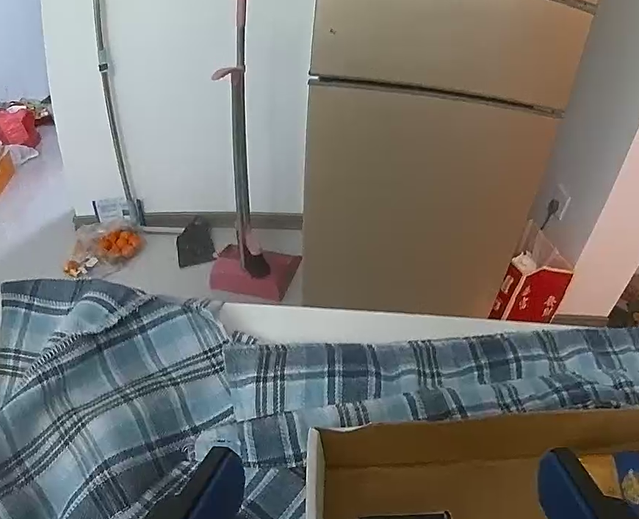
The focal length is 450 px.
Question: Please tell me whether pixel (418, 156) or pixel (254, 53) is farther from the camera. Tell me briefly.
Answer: Pixel (254, 53), I'd say.

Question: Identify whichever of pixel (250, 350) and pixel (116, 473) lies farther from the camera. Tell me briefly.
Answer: pixel (250, 350)

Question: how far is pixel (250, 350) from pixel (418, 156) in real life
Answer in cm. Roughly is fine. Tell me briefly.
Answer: 74 cm

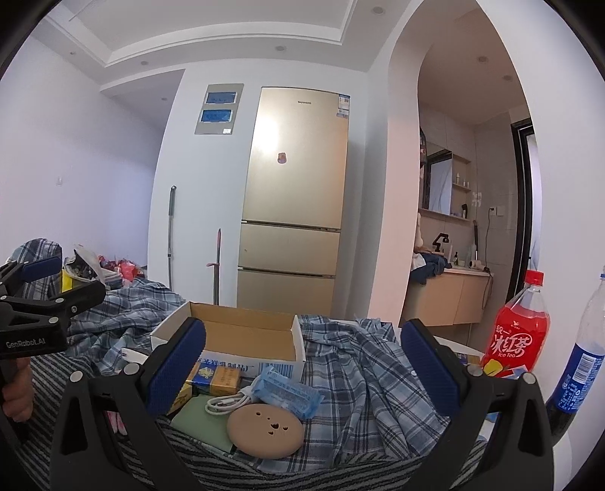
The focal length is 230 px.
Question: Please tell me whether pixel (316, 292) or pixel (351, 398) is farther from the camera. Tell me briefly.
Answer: Pixel (316, 292), I'd say.

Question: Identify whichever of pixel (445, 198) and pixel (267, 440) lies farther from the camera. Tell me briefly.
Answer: pixel (445, 198)

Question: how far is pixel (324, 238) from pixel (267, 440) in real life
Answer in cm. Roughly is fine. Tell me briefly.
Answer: 110 cm

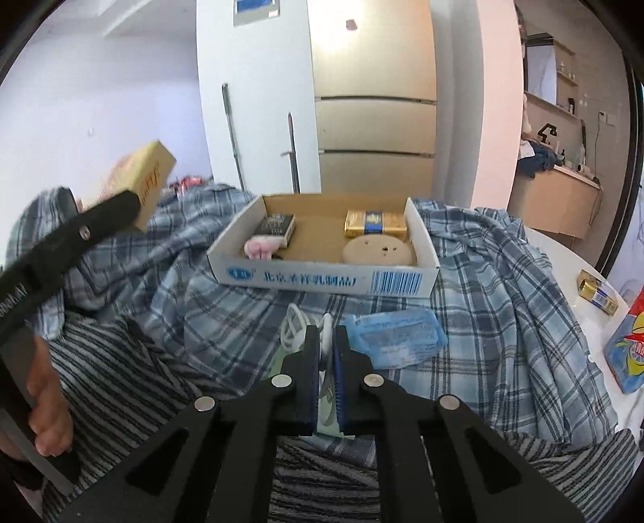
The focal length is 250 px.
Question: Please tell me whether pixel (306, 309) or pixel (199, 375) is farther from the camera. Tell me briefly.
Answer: Pixel (306, 309), I'd say.

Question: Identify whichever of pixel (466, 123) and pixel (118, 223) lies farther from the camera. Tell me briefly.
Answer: pixel (466, 123)

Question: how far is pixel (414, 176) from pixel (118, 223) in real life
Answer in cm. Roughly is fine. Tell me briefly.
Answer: 113 cm

